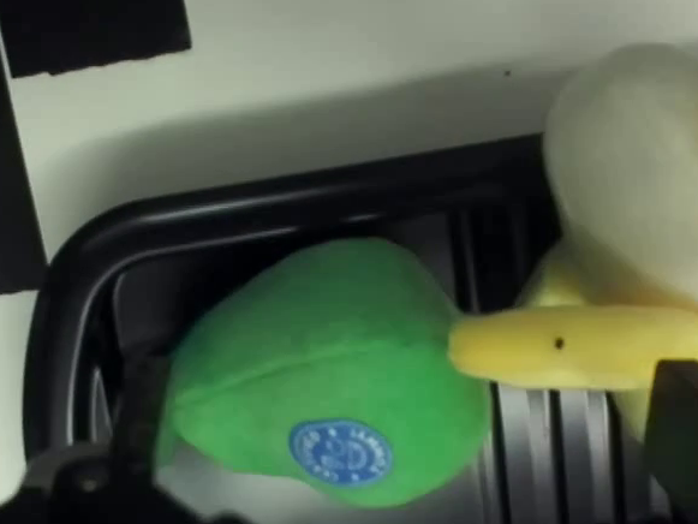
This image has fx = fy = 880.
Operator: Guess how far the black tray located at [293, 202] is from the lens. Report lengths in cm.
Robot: Around 22.3 centimeters.
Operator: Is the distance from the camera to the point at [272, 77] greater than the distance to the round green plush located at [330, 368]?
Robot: Yes.
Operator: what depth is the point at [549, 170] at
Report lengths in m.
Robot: Around 0.205 meters.
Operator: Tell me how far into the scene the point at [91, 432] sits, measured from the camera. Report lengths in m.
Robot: Around 0.231 meters.
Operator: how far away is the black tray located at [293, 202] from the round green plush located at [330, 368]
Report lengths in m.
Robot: Around 0.047 meters.
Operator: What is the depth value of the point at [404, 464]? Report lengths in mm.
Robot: Around 206 millimeters.
